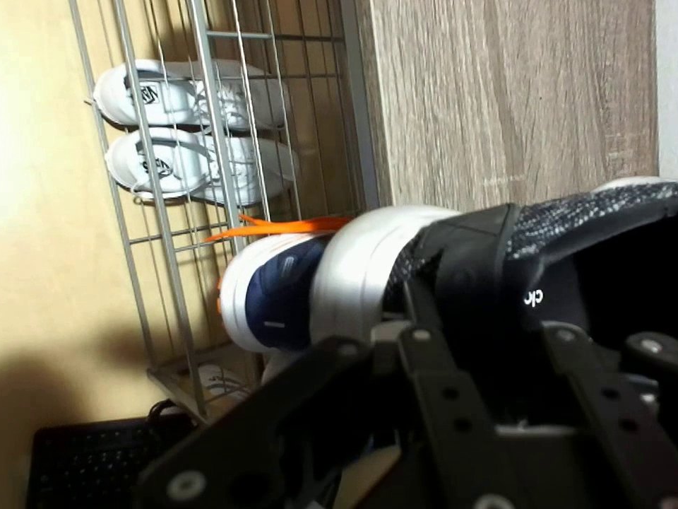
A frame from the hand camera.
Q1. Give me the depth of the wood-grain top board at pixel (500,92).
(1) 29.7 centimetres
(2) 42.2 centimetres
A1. 1

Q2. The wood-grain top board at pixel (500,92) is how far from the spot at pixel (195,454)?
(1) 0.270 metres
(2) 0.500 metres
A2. 1

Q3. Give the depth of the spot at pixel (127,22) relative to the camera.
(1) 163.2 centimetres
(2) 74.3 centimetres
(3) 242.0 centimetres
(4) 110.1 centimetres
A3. 2

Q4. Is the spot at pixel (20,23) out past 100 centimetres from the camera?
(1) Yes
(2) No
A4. 2

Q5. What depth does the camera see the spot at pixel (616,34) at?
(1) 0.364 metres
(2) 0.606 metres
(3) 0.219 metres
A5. 1

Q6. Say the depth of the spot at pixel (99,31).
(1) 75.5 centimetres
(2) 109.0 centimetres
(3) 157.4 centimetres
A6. 1

